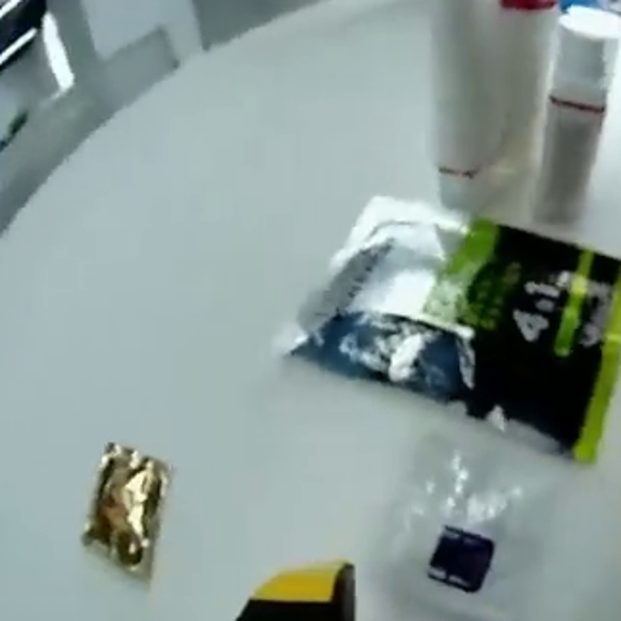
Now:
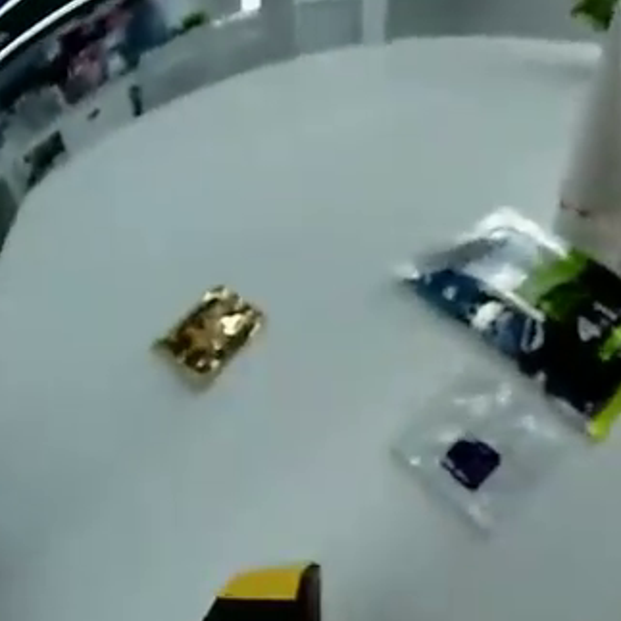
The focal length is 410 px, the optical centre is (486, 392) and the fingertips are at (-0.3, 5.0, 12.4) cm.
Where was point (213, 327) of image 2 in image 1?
[122, 498]
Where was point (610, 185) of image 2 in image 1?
[493, 126]
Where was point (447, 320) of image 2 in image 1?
[362, 381]
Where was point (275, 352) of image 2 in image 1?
[195, 509]
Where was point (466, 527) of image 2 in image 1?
out of view
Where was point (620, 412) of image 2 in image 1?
[604, 416]
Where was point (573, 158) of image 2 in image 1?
[439, 108]
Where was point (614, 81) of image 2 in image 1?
out of view
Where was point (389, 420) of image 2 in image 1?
[352, 541]
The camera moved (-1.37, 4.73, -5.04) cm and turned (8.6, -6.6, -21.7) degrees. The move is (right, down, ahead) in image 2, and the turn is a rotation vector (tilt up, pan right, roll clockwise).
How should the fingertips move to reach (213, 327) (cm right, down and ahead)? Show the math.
Same point in image 1: (122, 498)
Lens distortion: significant, but it mostly cancels in the depth
Without the rotation = (122, 498) rotated by (-8.6, 6.6, 21.7) degrees = (168, 425)
Disparity in y = 425 - 327 = 98 px
Pixels from centre = 425 - 392 = 33 px
Depth = (focal length * move down - pixels from centre * move ahead) / disparity = (410 * 4.73 - 33 * (-5.04)) / 98 = (1939.3 - (-166.32)) / 98 = 2105.62 / 98 = 21.5 cm
Right of the camera ≈ -17.4 cm
Down from the camera ≈ -4.1 cm
From the fingertips = (right, down, depth) - fingertips = (-17.4, -4.1, 21.5) - (-0.3, 5.0, 12.4) = (-17.1, -9.1, 9.1) cm
If I closed now, would that point be between the fingertips? no
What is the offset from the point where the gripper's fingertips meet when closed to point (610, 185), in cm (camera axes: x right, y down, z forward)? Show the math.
Same point in image 1: (493, 126)
Lens distortion: significant, but it mostly cancels in the depth
Without the rotation = (493, 126) rotated by (-8.6, 6.6, 21.7) degrees = (619, 229)
Disparity in y = 229 - 185 = 44 px
Pixels from centre = 229 - 392 = -163 px
Depth = (focal length * move down - pixels from centre * move ahead) / disparity = (410 * 4.73 - (-163) * (-5.04)) / 44 = (1939.3 - 821.52) / 44 = 1117.78 / 44 = 25.4 cm
Right of the camera ≈ 8.8 cm
Down from the camera ≈ -14.6 cm
From the fingertips = (right, down, depth) - fingertips = (8.8, -14.6, 25.4) - (-0.3, 5.0, 12.4) = (9.1, -19.6, 13.0) cm
If I closed now, would that point be between the fingertips? no
